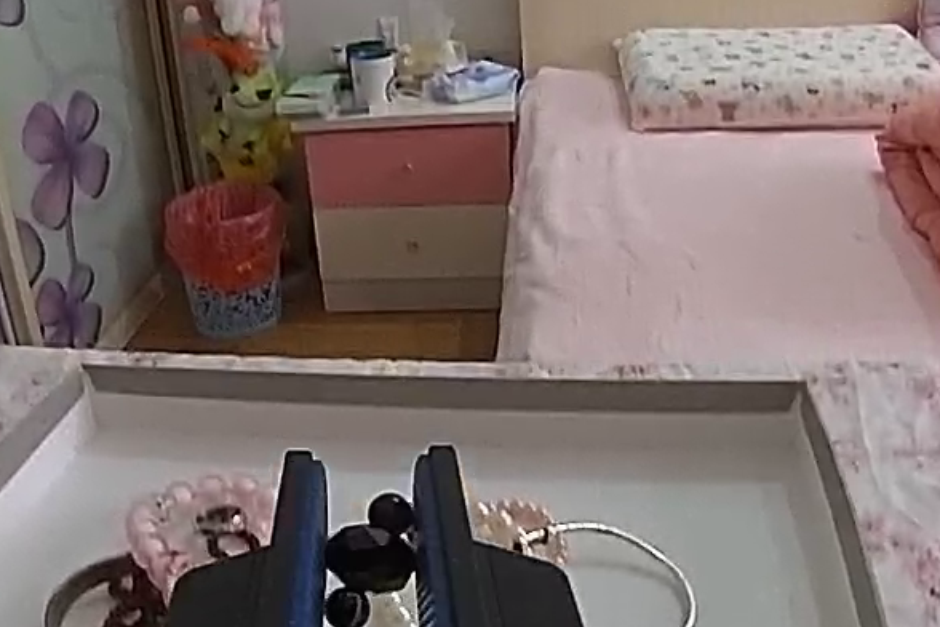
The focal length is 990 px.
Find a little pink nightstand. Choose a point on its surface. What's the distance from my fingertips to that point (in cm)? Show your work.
Where the fingertips would meet: pixel (378, 505), depth ≈ 12.9 cm
Little pink nightstand: pixel (413, 186), depth ≈ 209.1 cm
Forward = object depth - fingertip depth = 209.1 - 12.9 = 196.2 cm
Right of the fingertips ≈ 9.0 cm
Down from the fingertips ≈ -13.6 cm
Total distance = √(forward² + right² + down²) = √(196.2² + 9.0² + (-13.6)²) = 196.9 cm
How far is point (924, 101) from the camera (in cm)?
131.8
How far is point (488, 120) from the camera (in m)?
2.009
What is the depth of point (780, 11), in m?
2.071
